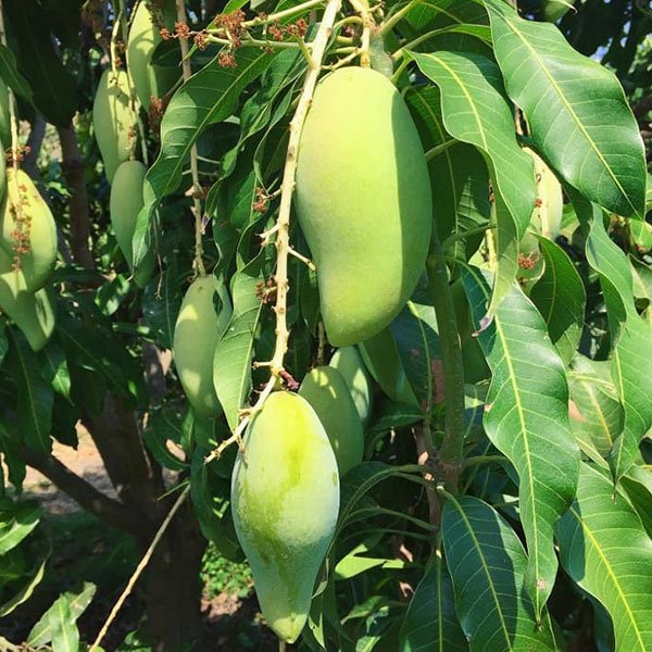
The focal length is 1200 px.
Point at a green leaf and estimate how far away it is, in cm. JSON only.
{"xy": [528, 422], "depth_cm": 68.6}
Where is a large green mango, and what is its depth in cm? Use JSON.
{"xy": [363, 202], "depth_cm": 65.4}
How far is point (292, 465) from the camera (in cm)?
64.8
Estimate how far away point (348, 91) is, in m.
0.663
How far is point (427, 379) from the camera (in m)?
0.899
